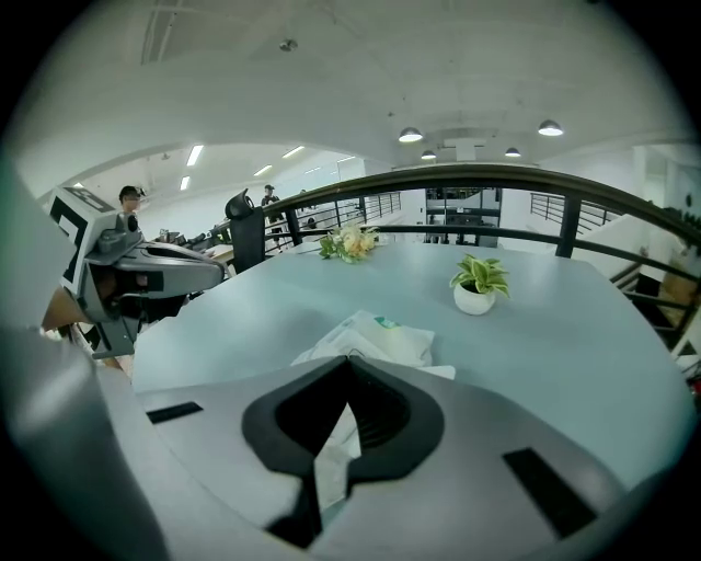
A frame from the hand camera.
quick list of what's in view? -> A table with a potted plant, a bunch of flowers and a crumpled white item, plus grippers, a railing, ceiling lights and people in the background.
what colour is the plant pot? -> White
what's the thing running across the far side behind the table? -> It's a dark railing.
how far away is point (x=239, y=244) from the point @ (x=378, y=334)
I need it in mm. -> 1293
